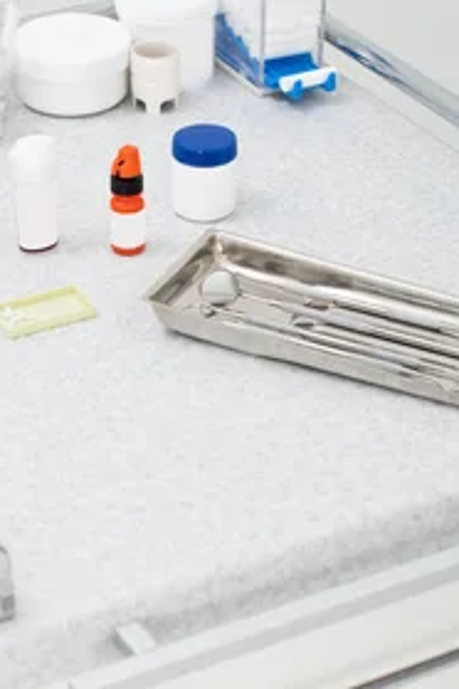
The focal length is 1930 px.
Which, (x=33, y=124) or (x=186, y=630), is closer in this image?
(x=186, y=630)

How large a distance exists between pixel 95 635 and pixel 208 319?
0.99ft

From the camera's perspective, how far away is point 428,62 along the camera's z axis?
2287 mm

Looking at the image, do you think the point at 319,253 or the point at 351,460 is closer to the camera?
the point at 351,460

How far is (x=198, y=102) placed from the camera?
1663 millimetres

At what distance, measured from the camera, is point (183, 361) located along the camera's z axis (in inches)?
51.6

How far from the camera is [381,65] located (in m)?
1.66

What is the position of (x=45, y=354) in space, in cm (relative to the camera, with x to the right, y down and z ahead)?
(-13, 1, 131)

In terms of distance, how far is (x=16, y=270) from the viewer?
1.41 m

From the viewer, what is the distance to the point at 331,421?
126 centimetres

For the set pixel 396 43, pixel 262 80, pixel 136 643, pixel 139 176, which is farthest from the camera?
pixel 396 43

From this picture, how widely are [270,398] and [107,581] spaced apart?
0.74 ft

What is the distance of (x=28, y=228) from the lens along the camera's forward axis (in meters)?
1.41

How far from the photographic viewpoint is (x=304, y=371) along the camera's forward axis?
1.31 m

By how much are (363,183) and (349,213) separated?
0.05 m

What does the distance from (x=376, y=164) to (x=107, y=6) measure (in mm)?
351

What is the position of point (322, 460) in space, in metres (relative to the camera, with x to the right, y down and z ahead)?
(0.06, 0.07, 1.22)

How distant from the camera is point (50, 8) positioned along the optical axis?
1966mm

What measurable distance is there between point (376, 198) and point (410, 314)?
18 cm

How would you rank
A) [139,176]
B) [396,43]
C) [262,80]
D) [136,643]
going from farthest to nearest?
[396,43], [262,80], [139,176], [136,643]

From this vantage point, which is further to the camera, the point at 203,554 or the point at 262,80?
the point at 262,80

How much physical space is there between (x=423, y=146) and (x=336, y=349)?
0.34m

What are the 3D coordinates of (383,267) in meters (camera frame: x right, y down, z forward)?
(0.11, -0.06, 1.44)
